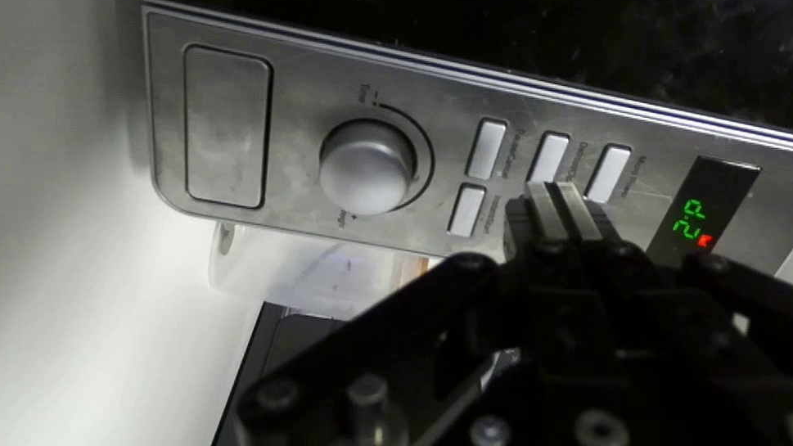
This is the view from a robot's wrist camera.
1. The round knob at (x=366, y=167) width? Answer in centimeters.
Something like 3.1 centimeters.
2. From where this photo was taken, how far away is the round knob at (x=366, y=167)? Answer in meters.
About 0.195 meters.
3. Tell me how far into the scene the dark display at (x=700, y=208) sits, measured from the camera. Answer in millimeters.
217 millimeters, roughly.
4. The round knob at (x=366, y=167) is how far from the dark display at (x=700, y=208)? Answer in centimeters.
Straight line: 12.0 centimeters.
